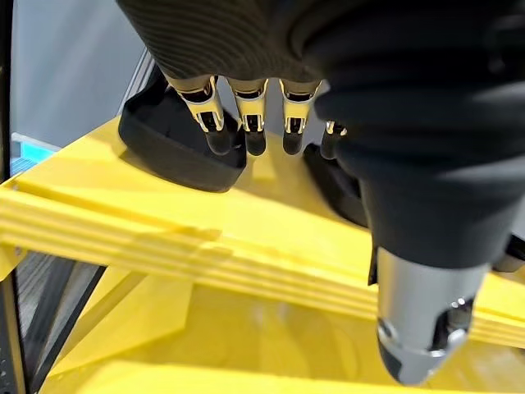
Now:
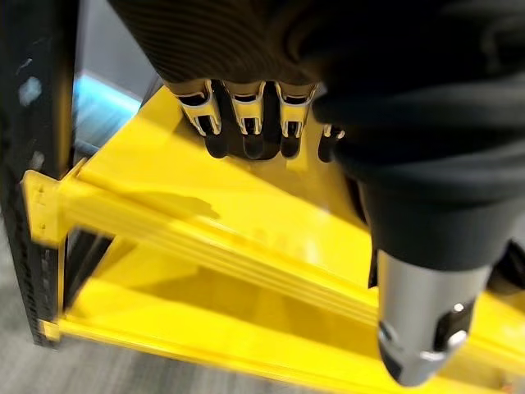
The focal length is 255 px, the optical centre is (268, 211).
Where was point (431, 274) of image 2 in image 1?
on the gripper
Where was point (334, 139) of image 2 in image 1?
on the gripper
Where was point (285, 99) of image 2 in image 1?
on the gripper
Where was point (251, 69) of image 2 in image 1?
on the gripper
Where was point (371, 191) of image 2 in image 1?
on the gripper
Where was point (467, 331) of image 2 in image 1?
on the gripper
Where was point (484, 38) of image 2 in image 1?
on the gripper
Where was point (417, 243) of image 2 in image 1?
on the gripper
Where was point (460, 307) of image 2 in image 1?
on the gripper
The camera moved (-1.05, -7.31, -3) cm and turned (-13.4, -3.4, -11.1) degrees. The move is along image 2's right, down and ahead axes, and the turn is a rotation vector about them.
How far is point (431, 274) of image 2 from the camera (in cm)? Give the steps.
In image 1: it moves with the camera, so can't triangulate
Depth ≈ 6.2 cm
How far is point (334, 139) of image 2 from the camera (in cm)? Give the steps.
In image 1: it moves with the camera, so can't triangulate
Depth ≈ 17.3 cm
